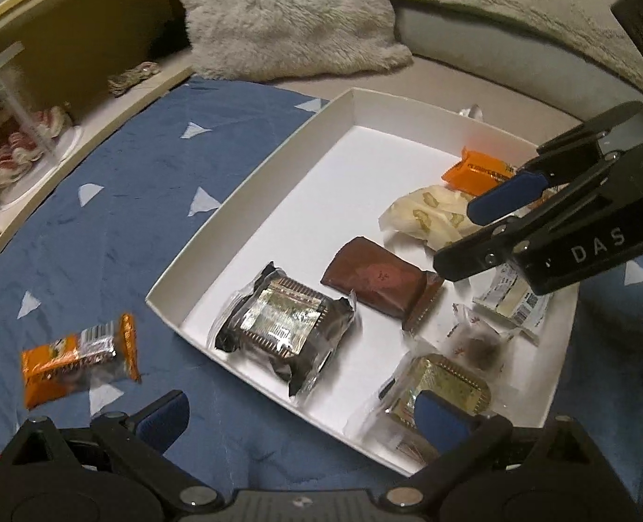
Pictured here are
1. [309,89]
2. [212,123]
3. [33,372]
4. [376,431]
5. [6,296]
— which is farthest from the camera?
[309,89]

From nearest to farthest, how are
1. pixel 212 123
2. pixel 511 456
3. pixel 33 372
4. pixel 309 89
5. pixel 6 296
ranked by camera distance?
pixel 511 456
pixel 33 372
pixel 6 296
pixel 212 123
pixel 309 89

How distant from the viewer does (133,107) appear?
0.483 metres

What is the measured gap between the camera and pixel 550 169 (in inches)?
6.55

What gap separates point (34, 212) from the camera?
383 millimetres

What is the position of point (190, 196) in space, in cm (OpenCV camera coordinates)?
(-13.9, -7.3, 35.6)

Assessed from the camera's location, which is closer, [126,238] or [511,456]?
[511,456]

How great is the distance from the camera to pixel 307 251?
30.5 cm

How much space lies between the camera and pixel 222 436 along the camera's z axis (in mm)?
219

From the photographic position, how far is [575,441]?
66 millimetres

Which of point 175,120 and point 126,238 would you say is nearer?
point 126,238

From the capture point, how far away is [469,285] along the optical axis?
0.884 ft

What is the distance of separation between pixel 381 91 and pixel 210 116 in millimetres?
257

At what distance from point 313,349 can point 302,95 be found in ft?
1.249

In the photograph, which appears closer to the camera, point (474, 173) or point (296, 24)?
point (474, 173)

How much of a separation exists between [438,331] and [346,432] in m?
0.102

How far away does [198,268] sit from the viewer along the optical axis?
27.4 centimetres

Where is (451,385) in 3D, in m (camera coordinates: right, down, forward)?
(0.079, 0.072, 0.191)

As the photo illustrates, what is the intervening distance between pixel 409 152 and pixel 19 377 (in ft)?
1.554

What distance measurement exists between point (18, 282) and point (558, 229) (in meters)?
0.480

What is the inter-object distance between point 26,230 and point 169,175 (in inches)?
8.80

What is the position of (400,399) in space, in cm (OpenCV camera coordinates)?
(4.7, 7.8, 18.7)

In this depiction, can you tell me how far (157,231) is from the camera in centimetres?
33.1
